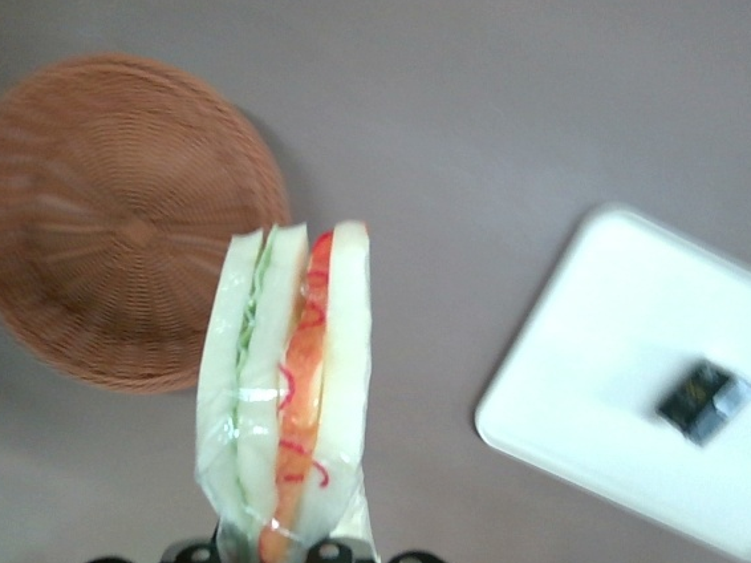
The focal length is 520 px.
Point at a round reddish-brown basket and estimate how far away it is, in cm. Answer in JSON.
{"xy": [112, 175], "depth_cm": 47.7}
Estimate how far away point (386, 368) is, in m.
0.53
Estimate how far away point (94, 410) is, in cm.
55.2
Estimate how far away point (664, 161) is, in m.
0.47
